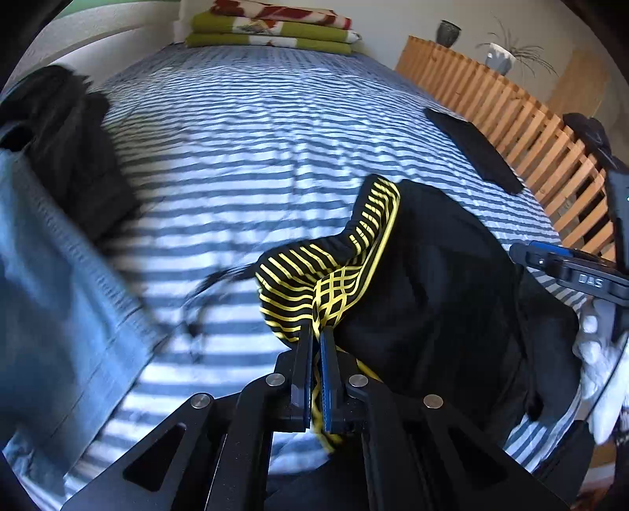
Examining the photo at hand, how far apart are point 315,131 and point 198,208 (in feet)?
0.613

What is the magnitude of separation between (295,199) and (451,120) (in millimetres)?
526

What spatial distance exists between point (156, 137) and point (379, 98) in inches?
18.48

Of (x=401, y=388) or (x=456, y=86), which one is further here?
(x=456, y=86)

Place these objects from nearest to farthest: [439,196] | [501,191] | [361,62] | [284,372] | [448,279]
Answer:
[284,372] < [448,279] < [439,196] < [501,191] < [361,62]

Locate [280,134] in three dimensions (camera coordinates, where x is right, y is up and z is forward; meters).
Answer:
(-0.042, 0.160, 0.259)

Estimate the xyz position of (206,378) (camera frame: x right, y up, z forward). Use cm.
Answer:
(-6.3, -6.4, 11.9)

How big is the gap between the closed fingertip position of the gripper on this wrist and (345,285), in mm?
30

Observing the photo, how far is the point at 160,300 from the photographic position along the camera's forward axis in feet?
0.440

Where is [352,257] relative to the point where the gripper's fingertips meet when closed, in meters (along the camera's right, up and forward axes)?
(0.022, 0.041, 0.012)

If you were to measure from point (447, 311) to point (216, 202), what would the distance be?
20.4 centimetres

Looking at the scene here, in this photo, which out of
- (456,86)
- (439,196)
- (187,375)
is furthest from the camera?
(456,86)

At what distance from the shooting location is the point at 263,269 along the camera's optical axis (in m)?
0.129

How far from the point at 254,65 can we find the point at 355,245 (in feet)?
2.095

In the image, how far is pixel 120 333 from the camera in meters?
0.113

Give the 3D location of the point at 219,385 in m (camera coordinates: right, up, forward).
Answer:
(-0.055, -0.068, 0.119)

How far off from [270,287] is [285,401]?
0.069m

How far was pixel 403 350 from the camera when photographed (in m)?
0.139

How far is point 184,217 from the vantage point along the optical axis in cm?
17.2

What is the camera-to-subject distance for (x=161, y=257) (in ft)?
0.493

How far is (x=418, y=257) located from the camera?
176 millimetres

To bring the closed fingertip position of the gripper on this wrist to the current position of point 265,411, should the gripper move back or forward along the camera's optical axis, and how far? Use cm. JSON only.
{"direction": "back", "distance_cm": 7.2}

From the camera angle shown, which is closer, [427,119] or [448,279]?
[448,279]

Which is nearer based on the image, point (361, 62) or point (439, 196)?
point (439, 196)

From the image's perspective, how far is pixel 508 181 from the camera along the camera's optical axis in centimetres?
38.3

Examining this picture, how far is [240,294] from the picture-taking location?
151mm

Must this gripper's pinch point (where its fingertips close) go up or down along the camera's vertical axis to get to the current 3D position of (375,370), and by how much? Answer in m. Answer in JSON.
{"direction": "down", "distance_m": 0.026}
